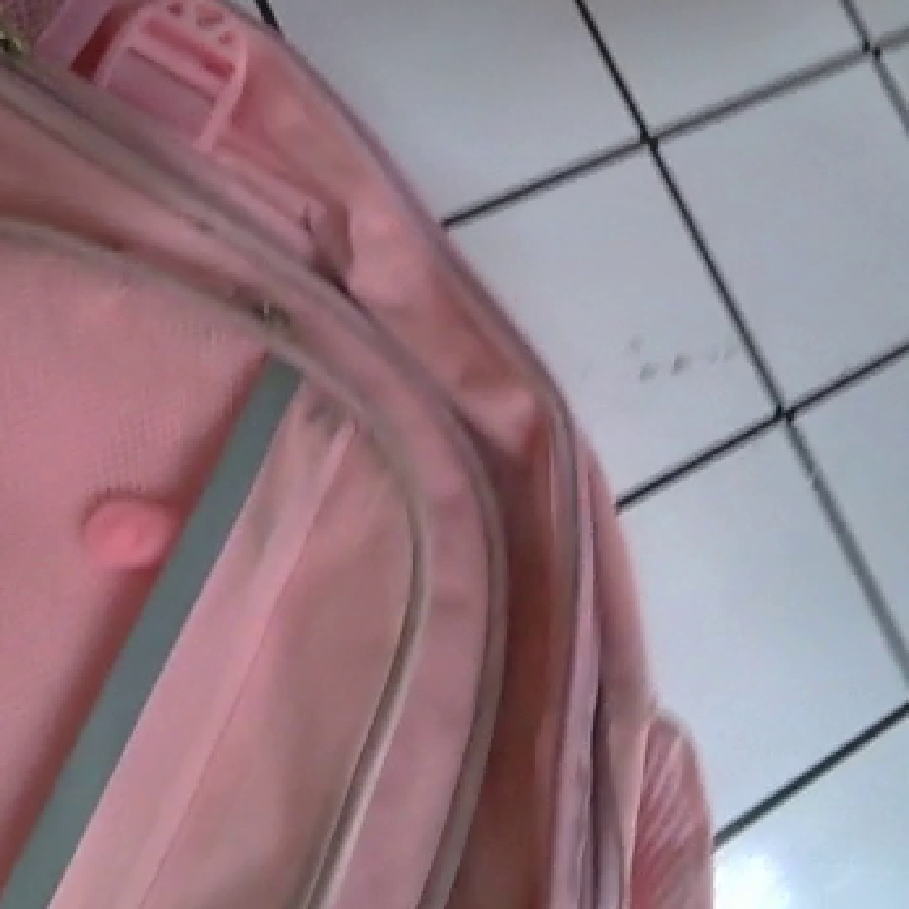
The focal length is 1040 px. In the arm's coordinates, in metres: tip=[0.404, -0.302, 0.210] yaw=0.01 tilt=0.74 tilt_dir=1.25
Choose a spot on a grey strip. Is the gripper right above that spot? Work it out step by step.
Grey strip: pixel (173, 596)
Where the gripper would land: (295, 627)
Gap right in the picture ≈ -0.026 m
Gap up in the picture ≈ 0.006 m
Picture right, in the arm's axes = (cos(yaw), sin(yaw)) = (cos(0.01), sin(0.01)) = (1.000, 0.010)
Picture up, in the arm's axes = (-sin(yaw), cos(yaw)) = (-0.010, 1.000)
Move = gap right * picture right + gap up * picture up = -0.026 * (1.000, 0.010) + 0.006 * (-0.010, 1.000) = (-0.026, 0.006) m
Goal = tip + move = (0.404, -0.302) + (-0.026, 0.006) = (0.378, -0.296) m
Distance to move = sqrt((-0.026)^2 + 0.006^2) = 0.027 m
Lined up (within 0.02 m)? 0.027 >= 0.02, so no
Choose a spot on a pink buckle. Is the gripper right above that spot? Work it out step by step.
Pink buckle: pixel (173, 61)
Where the gripper would land: (295, 627)
Gap right in the picture ≈ -0.035 m
Gap up in the picture ≈ 0.135 m
Picture right, in the arm's axes = (cos(yaw), sin(yaw)) = (cos(0.01), sin(0.01)) = (1.000, 0.010)
Picture up, in the arm's axes = (-sin(yaw), cos(yaw)) = (-0.010, 1.000)
Move = gap right * picture right + gap up * picture up = -0.035 * (1.000, 0.010) + 0.135 * (-0.010, 1.000) = (-0.036, 0.135) m
Goal = tip + move = (0.404, -0.302) + (-0.036, 0.135) = (0.368, -0.167) m
Distance to move = sqrt((-0.036)^2 + 0.135^2) = 0.140 m
Lined up (within 0.02 m)? 0.140 >= 0.02, so no
